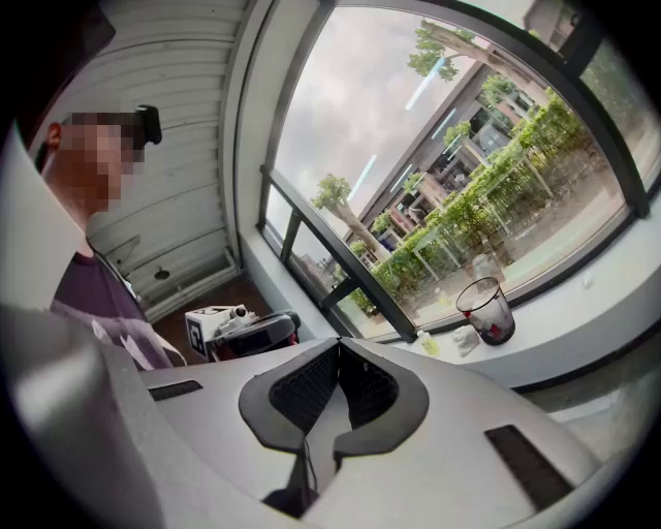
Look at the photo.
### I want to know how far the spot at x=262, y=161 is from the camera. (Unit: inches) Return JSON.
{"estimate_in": 49.7}

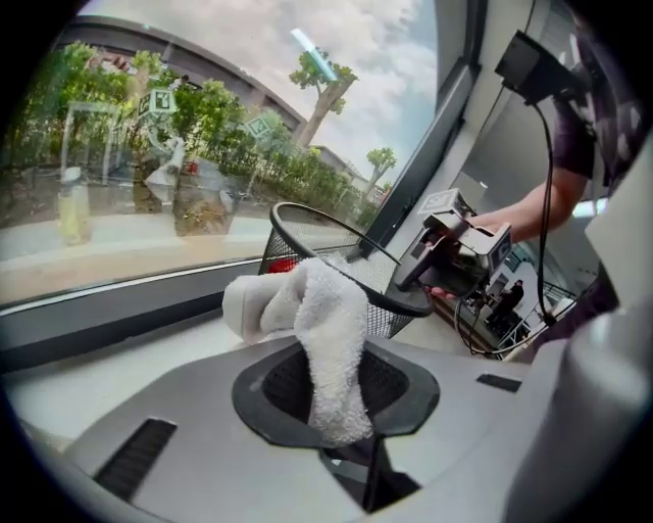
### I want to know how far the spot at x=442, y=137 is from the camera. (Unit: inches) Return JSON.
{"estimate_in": 28.2}

